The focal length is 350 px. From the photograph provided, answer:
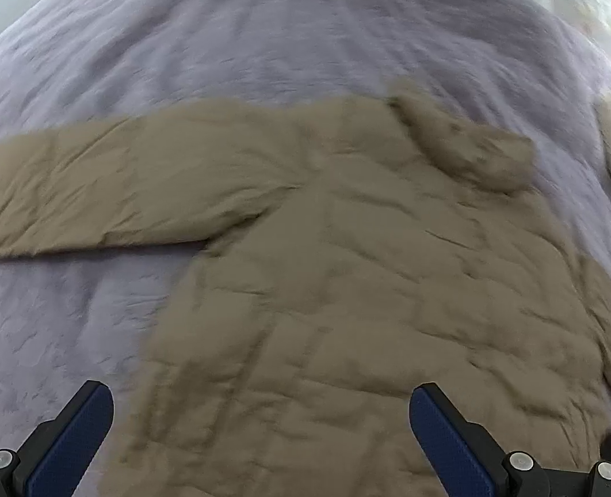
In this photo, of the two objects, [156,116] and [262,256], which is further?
[156,116]

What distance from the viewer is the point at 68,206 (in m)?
0.262

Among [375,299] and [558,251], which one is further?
[558,251]

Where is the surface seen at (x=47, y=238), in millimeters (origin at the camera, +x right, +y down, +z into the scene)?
(-222, -14, 250)

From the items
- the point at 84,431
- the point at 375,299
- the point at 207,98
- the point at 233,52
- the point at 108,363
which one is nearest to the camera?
the point at 84,431

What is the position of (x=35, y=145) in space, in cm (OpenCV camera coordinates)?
(-27.6, -11.8, 28.3)

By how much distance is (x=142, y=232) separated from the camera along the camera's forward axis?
0.872 feet

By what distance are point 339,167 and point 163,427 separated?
0.265 meters

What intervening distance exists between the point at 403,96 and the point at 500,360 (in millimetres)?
309

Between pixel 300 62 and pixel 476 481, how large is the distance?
1.673 ft

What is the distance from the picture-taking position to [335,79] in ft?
1.500

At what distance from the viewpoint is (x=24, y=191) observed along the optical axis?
0.259 metres

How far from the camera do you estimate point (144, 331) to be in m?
0.250

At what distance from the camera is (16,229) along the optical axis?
0.805 feet

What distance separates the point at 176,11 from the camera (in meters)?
0.491

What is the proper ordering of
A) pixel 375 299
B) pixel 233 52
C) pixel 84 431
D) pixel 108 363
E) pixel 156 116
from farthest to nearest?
pixel 233 52
pixel 156 116
pixel 375 299
pixel 108 363
pixel 84 431

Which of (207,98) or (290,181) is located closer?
(290,181)

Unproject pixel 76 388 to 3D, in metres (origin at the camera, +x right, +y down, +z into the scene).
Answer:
(-0.175, 0.106, 0.218)

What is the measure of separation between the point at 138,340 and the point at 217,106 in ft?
0.782

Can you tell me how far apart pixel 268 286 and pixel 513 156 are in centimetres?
36.7

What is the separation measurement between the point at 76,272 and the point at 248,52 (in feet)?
1.227

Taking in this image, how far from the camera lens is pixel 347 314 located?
0.272m

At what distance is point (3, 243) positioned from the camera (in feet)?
0.787
